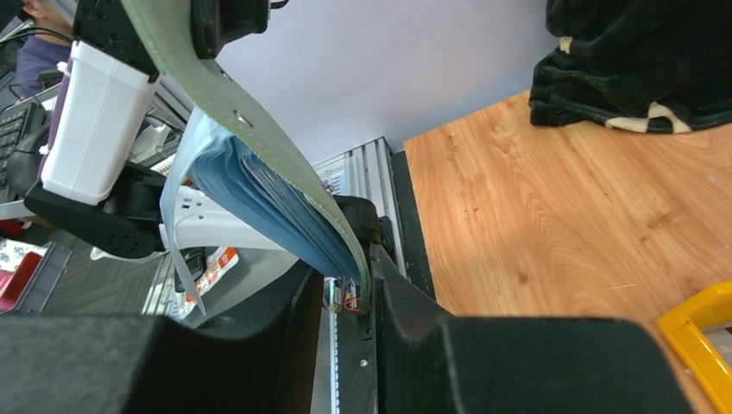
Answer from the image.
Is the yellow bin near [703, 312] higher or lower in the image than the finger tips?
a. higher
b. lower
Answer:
b.
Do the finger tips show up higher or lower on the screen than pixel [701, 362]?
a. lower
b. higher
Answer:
b.
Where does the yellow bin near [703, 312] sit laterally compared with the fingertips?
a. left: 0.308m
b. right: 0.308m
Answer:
b.
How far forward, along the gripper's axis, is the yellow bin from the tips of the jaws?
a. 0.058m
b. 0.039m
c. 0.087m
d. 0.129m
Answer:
a.
